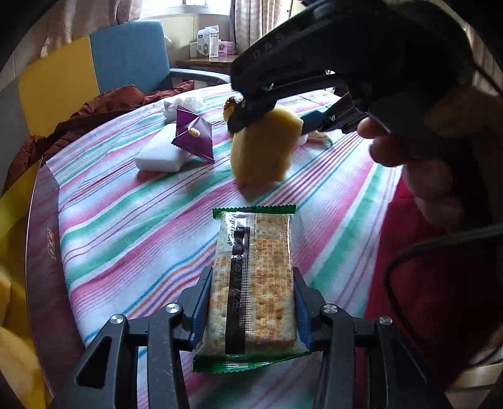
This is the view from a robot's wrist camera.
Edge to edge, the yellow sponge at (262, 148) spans 52mm.
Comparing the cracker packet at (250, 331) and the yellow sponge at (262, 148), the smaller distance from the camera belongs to the cracker packet.
